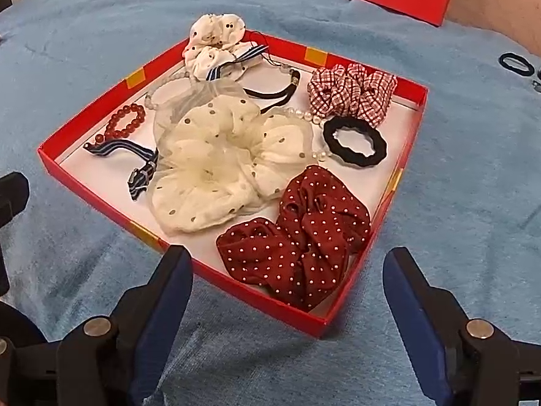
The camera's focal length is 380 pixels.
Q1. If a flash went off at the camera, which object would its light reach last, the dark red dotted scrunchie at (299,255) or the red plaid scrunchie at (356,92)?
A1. the red plaid scrunchie

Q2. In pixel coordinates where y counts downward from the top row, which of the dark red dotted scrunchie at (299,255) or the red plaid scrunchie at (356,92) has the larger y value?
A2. the dark red dotted scrunchie

